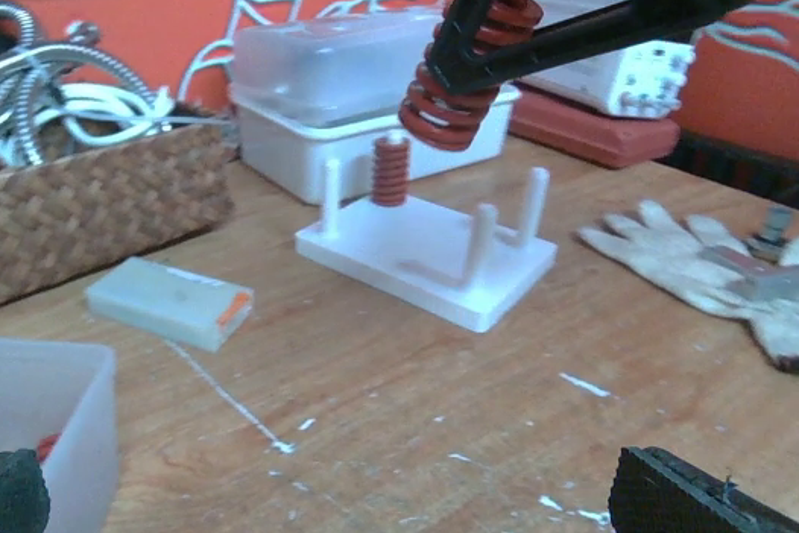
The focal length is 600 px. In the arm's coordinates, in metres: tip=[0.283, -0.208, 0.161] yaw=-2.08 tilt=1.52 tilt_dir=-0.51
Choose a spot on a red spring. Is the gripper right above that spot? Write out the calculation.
Red spring: pixel (442, 119)
Spot straight below the gripper: below the image
Gap right in the image ≈ 0.039 m
Gap up in the image ≈ 0.134 m
Image right, in the arm's axes = (cos(yaw), sin(yaw)) = (cos(-2.08), sin(-2.08)) = (-0.487, -0.873)
Image up, in the arm's axes = (-sin(yaw), cos(yaw)) = (0.873, -0.487)
Move = gap right * image right + gap up * image up = 0.039 * (-0.487, -0.873) + 0.134 * (0.873, -0.487) = (0.098, -0.099) m
New position = tip + move = (0.283, -0.208) + (0.098, -0.099) = (0.381, -0.307) m
Length of the move = sqrt(0.098^2 + (-0.099)^2) = 0.139 m
Lined up (within 0.02 m)? 0.139 >= 0.02, so no
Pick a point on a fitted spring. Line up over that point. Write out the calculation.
Fitted spring: pixel (392, 152)
Spot straight below the gripper: below the image
Gap right in the image ≈ 0.053 m
Gap up in the image ≈ 0.390 m
Image right, in the arm's axes = (cos(yaw), sin(yaw)) = (cos(-2.08), sin(-2.08)) = (-0.487, -0.873)
Image up, in the arm's axes = (-sin(yaw), cos(yaw)) = (0.873, -0.487)
Move = gap right * image right + gap up * image up = 0.053 * (-0.487, -0.873) + 0.390 * (0.873, -0.487) = (0.315, -0.236) m
New position = tip + move = (0.283, -0.208) + (0.315, -0.236) = (0.598, -0.444) m
Length of the move = sqrt(0.315^2 + (-0.236)^2) = 0.394 m
Lined up to begin with (within 0.02 m)? 0.394 >= 0.02, so no
